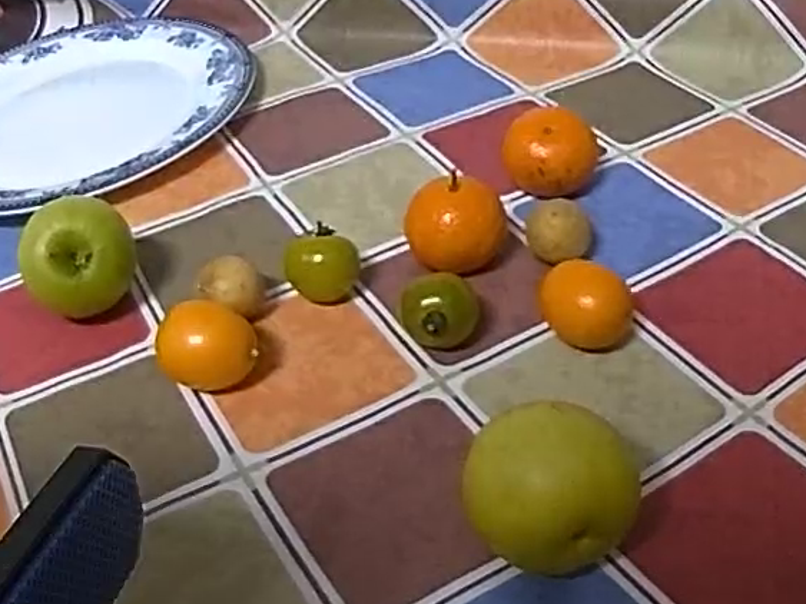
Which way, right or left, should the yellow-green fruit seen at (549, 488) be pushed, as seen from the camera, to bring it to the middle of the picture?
Left
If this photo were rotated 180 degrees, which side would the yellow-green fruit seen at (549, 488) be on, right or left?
Left
